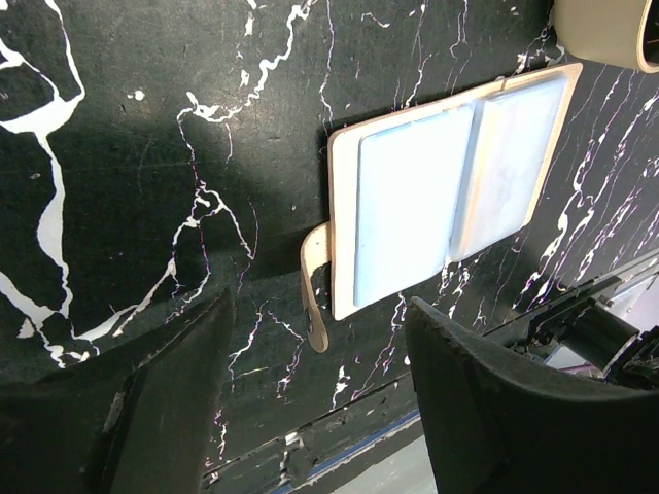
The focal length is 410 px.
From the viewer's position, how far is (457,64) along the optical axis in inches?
6.75

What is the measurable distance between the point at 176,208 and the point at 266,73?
5.3 cm

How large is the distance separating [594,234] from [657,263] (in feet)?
1.159

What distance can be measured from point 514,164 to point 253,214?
0.488 feet

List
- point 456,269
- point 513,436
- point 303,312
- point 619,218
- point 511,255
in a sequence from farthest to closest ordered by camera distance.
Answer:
point 619,218, point 511,255, point 456,269, point 303,312, point 513,436

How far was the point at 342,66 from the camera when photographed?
14.1 centimetres

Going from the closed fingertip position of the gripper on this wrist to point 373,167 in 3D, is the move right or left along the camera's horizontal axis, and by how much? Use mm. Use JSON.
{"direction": "right", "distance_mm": 23}

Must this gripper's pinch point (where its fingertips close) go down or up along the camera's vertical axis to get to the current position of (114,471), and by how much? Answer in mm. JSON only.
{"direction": "down", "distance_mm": 19}

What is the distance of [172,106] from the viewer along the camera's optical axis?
0.117 meters

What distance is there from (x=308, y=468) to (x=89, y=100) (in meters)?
0.288

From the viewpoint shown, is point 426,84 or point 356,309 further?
point 356,309

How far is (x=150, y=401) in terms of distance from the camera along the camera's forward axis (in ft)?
0.260

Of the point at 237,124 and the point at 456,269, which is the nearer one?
the point at 237,124

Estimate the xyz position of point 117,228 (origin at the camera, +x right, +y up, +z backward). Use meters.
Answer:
(-0.065, 0.007, -0.127)

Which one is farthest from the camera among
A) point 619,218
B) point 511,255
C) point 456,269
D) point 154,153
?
point 619,218

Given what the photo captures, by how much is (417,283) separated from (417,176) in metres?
0.087

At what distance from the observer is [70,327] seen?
0.136 m

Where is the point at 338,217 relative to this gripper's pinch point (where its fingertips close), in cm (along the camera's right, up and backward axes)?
(0.9, 3.2, -2.1)

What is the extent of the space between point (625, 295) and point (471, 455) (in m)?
0.694

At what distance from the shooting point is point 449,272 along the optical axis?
0.865 feet

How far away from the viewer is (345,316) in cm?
21.5

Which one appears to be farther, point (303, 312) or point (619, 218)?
point (619, 218)

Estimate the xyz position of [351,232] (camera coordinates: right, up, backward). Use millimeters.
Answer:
(13, 8, -180)

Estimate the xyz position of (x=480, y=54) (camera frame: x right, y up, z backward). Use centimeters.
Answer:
(6.9, 8.6, -17.6)

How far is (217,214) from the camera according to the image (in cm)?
14.5

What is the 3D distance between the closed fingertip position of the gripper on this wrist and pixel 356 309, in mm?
71

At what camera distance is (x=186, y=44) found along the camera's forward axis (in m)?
0.111
